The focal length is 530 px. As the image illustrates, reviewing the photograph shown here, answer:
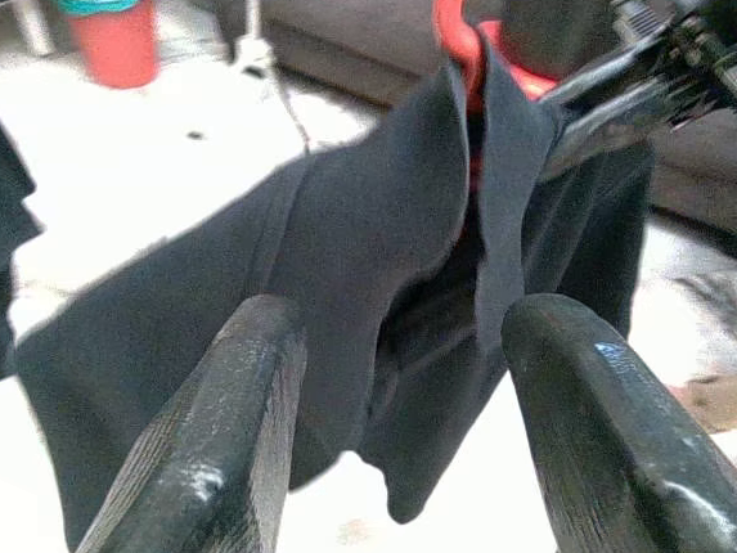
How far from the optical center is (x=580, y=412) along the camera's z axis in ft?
0.226

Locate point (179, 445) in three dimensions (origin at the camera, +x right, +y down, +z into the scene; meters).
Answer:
(-0.021, 0.019, 0.058)

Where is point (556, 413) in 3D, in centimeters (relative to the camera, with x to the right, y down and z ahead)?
(2.8, 2.1, 7.7)

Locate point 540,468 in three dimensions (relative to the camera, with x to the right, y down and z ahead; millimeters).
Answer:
(28, 32, 84)

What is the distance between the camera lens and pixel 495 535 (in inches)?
33.53

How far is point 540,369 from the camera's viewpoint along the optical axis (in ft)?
0.278

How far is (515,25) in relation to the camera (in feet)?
3.132

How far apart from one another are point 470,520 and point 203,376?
0.905 metres

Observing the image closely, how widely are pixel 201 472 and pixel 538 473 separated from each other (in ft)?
0.189

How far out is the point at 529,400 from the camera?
9.0cm

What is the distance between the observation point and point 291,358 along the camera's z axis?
0.078 metres

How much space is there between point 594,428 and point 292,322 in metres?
0.047

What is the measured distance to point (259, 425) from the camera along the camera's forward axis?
6.0 centimetres

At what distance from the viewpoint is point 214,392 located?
64 mm

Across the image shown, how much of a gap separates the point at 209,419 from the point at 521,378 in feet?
0.191

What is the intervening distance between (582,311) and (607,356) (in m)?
0.016

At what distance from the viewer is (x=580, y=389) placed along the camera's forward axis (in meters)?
0.069
